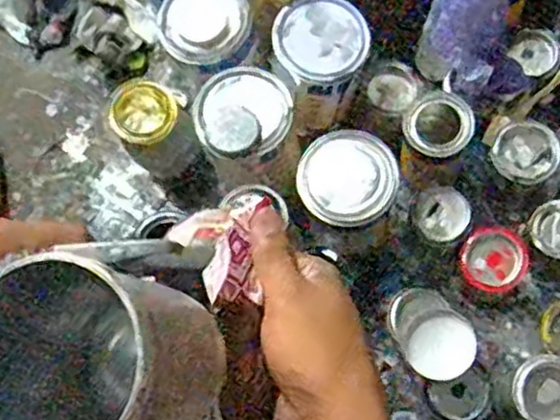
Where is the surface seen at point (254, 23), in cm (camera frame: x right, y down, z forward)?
(-2.6, -20.6, 80.4)

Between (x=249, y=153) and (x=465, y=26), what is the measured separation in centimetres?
26.4

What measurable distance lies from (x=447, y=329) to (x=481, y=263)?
9.0 cm

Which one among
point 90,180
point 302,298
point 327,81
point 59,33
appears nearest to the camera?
point 302,298

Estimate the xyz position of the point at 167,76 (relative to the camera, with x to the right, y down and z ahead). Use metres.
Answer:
(-0.142, -0.170, 0.934)

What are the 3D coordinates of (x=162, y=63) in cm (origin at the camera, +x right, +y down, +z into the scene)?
(-14.9, -18.7, 94.4)

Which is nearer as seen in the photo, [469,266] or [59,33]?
[469,266]

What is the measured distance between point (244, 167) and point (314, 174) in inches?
3.06

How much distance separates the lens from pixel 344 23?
30.55 inches

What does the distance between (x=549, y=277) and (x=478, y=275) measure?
4.51 inches

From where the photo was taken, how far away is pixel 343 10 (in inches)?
30.79

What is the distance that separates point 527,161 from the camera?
29.24 inches

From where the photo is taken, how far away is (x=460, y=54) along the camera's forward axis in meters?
0.747

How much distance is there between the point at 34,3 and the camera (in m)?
0.993

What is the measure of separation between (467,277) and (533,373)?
131 millimetres

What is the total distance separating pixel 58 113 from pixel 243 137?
0.315 m

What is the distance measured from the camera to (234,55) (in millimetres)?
799

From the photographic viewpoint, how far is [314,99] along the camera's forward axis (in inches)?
31.54

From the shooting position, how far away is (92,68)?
96.3cm

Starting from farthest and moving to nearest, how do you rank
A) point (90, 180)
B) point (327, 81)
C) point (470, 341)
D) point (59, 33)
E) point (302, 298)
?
1. point (59, 33)
2. point (90, 180)
3. point (327, 81)
4. point (470, 341)
5. point (302, 298)

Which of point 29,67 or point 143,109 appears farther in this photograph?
point 29,67

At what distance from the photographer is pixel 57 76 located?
0.992 meters

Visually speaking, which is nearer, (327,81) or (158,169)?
(327,81)
